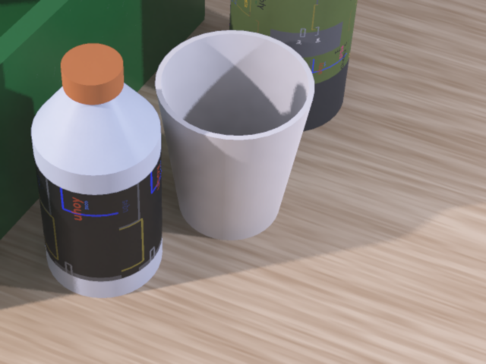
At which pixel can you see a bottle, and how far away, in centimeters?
(99, 177), 60.8 centimeters

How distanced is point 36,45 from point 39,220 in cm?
11.4

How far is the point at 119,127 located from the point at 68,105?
27 millimetres

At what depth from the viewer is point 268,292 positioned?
2.257 ft

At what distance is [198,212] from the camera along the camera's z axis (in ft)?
2.290

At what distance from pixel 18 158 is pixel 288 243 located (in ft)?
0.528

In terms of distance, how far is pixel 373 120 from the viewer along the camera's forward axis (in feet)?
2.570

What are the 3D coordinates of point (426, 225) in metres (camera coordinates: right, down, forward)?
(0.108, 0.026, 0.726)

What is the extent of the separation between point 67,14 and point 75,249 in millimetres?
129

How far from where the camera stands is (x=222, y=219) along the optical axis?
0.694 metres

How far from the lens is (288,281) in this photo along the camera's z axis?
27.30 inches

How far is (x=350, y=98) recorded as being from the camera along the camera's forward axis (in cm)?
79.6

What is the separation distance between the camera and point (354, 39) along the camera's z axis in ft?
2.740

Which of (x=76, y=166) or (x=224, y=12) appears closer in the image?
(x=76, y=166)

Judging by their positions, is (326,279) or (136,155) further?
(326,279)

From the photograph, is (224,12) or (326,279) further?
(224,12)

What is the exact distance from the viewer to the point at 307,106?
650mm

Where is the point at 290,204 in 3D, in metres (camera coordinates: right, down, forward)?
(0.028, 0.013, 0.733)
